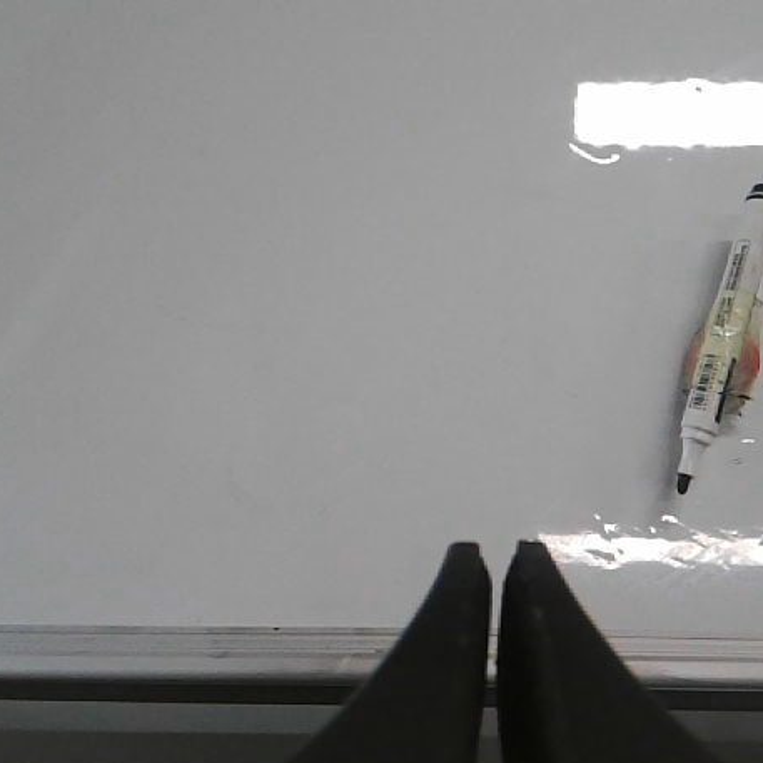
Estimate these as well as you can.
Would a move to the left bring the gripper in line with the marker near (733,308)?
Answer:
no
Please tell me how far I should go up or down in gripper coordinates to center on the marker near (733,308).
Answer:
down 2.3 centimetres
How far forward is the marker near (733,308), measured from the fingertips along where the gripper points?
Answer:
roughly 22.5 centimetres
